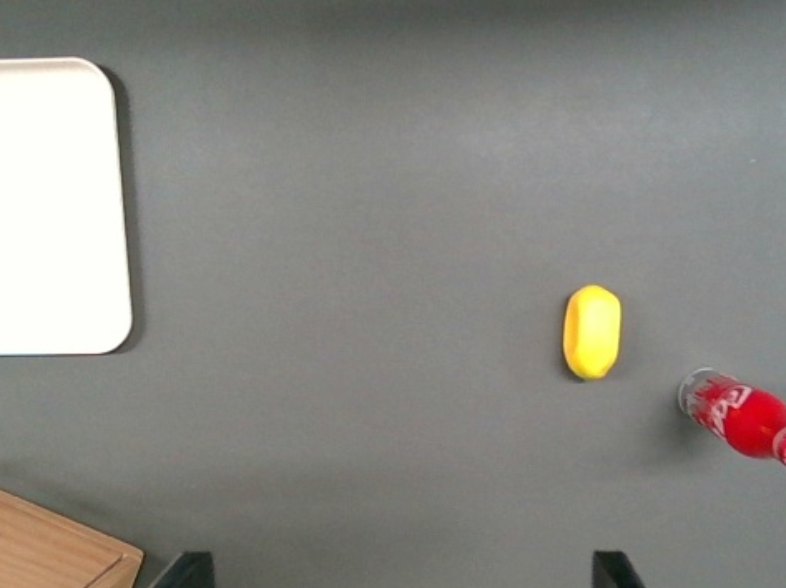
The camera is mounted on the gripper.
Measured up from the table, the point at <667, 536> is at 0.0 cm.
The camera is 59.8 cm above the table.
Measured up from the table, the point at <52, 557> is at 6.3 cm.
